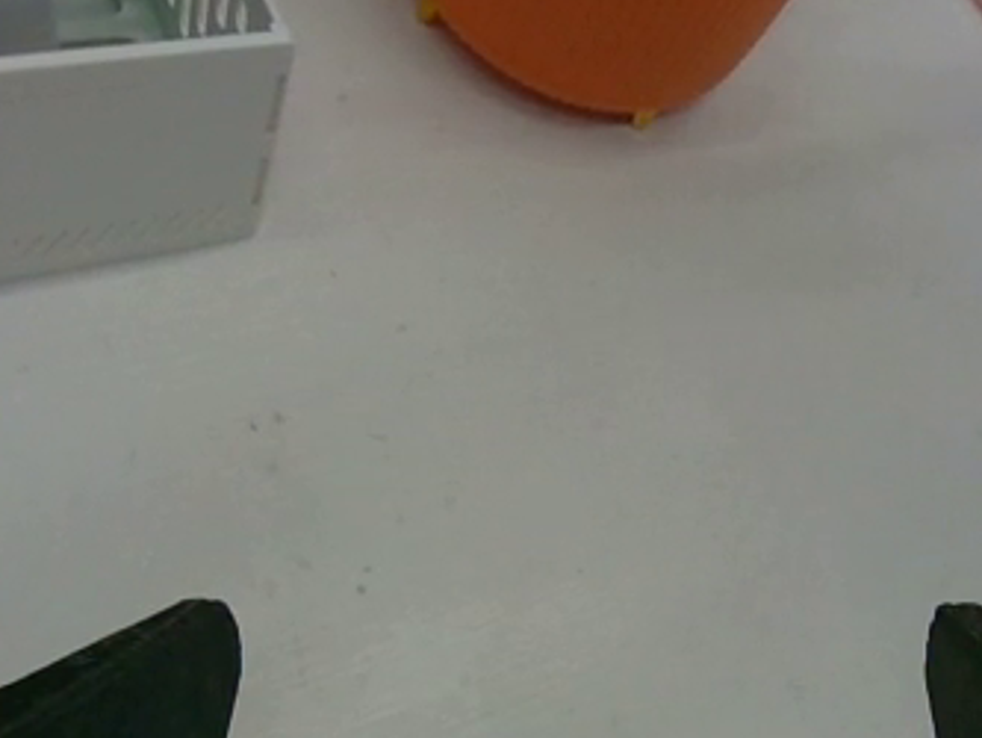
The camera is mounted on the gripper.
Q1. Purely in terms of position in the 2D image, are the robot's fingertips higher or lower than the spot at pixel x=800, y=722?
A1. higher

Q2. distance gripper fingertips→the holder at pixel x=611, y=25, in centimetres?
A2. 28.1

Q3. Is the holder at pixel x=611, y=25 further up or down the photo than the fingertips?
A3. up

